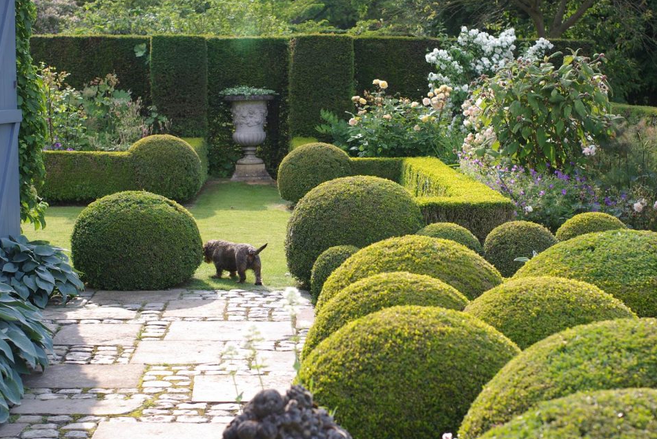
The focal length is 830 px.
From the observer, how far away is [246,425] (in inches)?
89.7

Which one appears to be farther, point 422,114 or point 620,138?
point 422,114

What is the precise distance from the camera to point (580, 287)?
3.73 meters

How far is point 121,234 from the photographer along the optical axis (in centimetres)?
764

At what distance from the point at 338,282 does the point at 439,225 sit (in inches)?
87.8

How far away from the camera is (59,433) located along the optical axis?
175 inches

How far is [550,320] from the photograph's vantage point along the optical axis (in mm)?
3524

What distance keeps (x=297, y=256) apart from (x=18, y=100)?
2.75 meters

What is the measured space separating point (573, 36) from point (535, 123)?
466 inches

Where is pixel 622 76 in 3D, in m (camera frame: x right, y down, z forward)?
(6.30, -3.08, 17.85)

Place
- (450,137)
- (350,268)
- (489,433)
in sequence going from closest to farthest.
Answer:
(489,433) < (350,268) < (450,137)

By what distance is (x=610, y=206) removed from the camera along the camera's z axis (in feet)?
31.0

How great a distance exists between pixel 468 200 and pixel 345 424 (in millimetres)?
5149

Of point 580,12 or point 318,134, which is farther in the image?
point 580,12

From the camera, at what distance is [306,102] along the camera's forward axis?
1587 cm

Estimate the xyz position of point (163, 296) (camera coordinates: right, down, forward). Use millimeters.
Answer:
(-1510, 709, 7636)

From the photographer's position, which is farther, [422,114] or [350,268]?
[422,114]

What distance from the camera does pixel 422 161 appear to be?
39.1 feet

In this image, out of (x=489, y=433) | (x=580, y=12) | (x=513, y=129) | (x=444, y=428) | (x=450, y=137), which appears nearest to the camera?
(x=489, y=433)

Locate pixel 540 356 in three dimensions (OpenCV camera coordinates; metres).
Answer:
(0.69, 0.45, 2.70)

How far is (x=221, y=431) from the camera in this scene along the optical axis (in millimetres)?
4459

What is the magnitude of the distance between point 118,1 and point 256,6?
154 inches

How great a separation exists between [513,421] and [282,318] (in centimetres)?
476
